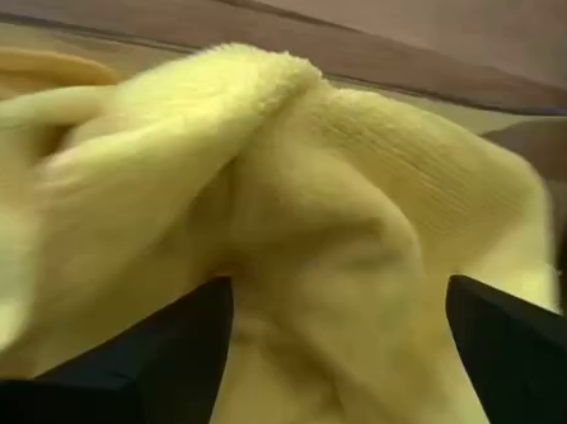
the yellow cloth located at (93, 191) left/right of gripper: left
